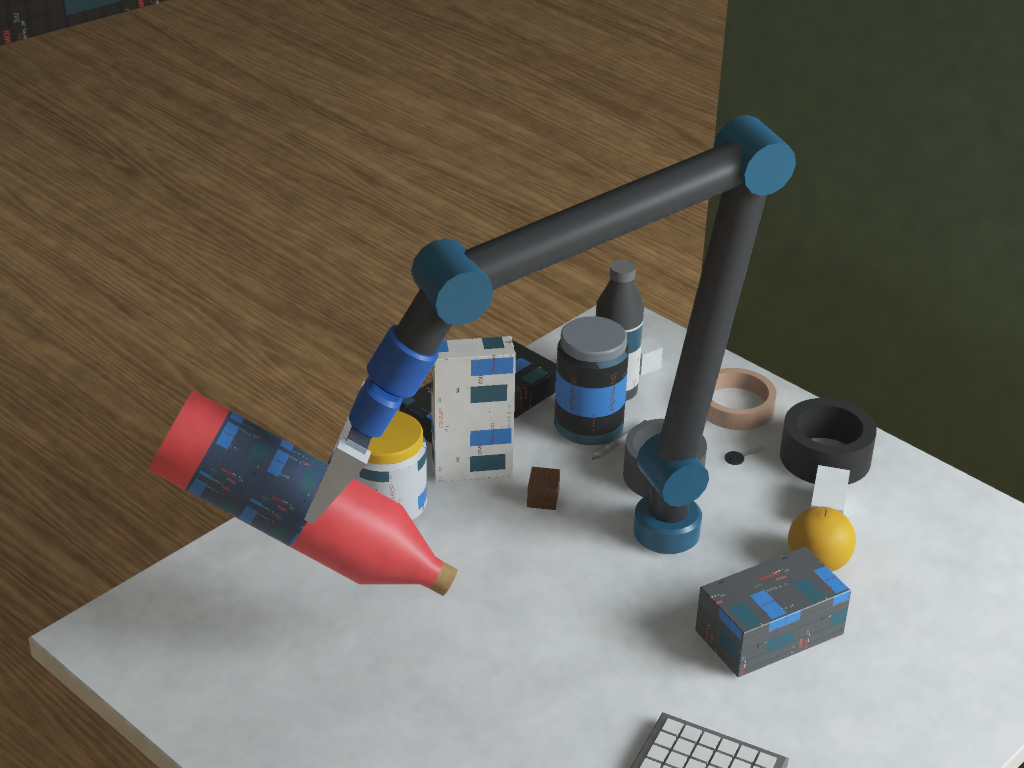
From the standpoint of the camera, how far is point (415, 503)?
1.970 meters

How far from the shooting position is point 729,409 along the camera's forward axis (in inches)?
83.74

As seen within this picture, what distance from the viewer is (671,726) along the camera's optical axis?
1724 millimetres

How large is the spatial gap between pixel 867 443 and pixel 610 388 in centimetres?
29.9

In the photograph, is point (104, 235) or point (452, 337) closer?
point (452, 337)

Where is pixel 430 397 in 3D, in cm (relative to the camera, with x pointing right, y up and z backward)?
(-9.6, -1.6, -211.4)

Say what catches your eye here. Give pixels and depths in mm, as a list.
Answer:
- block (543, 488): 1990 mm

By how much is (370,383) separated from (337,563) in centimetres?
18.9

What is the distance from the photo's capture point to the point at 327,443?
10.831ft

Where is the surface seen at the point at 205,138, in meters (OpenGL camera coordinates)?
(-0.726, 0.582, -4.236)

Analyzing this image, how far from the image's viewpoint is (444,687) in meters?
1.783

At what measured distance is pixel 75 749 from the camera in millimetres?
2687

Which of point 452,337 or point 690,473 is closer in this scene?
point 690,473

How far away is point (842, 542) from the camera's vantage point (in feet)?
6.212

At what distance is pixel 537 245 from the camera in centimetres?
163.0

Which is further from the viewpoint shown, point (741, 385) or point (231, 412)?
point (741, 385)

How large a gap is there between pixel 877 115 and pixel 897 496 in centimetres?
48.6

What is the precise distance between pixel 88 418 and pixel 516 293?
0.921 metres
